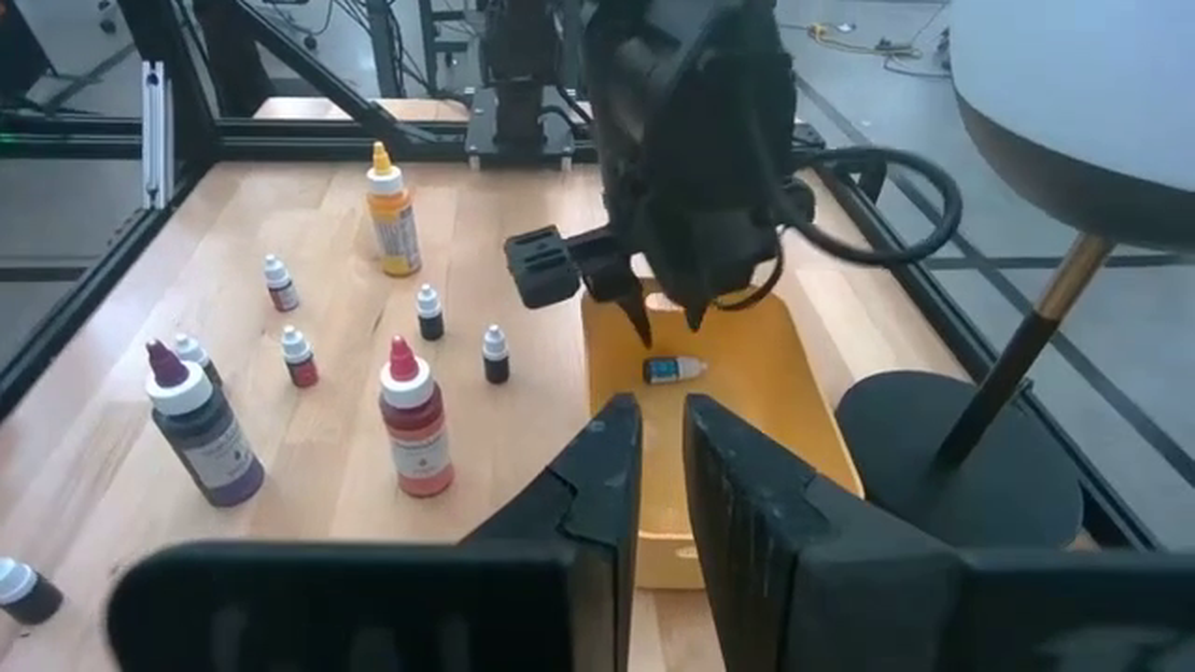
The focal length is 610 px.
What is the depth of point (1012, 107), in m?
0.236
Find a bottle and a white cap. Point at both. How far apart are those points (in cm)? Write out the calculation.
Bottle: pixel (413, 402), depth ≈ 32.3 cm
White cap: pixel (295, 348), depth ≈ 42.5 cm
Gap in the image plane ≈ 11.7 cm
Depth gap = 42.5 − 32.3 = 10.2 cm
Straight-line distance = √(gap in the image plane² + depth gap²) = √(11.7² + 10.2²) = 15.5 cm
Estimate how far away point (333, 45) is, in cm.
302.5
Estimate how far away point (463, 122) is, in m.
0.753
